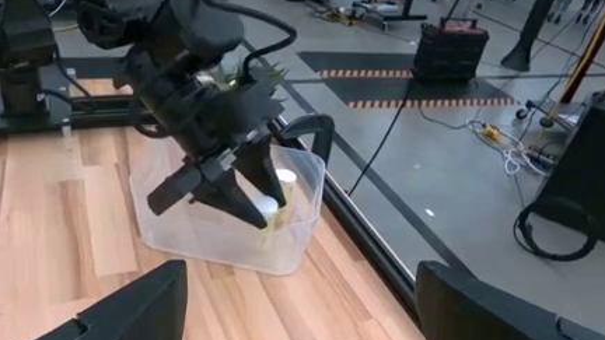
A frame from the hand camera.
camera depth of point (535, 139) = 2.85 metres.
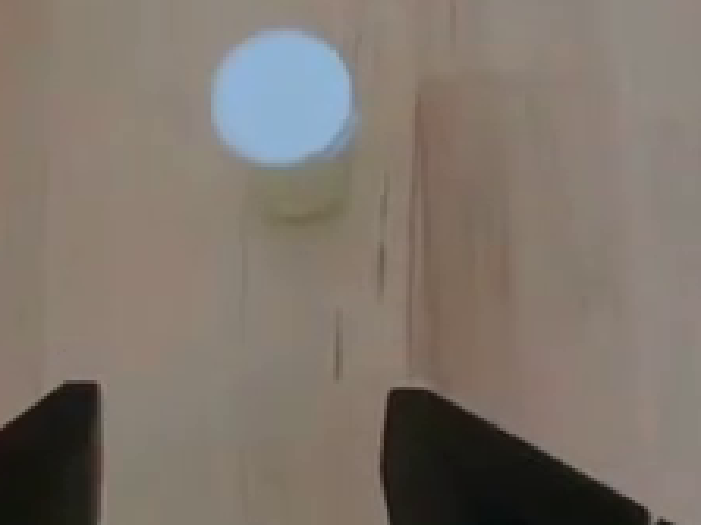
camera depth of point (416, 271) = 0.25 metres.
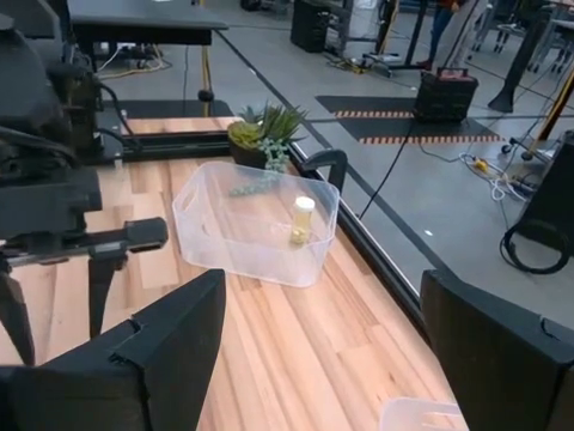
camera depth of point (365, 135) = 2.99 metres.
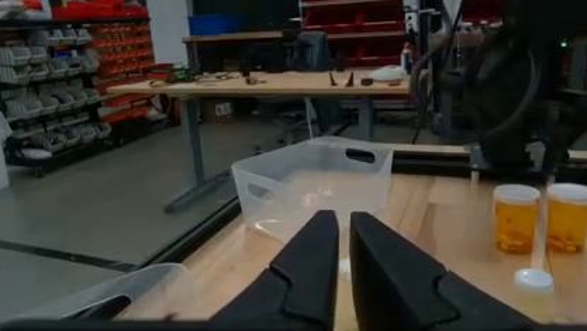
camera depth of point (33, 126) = 4.16 metres.
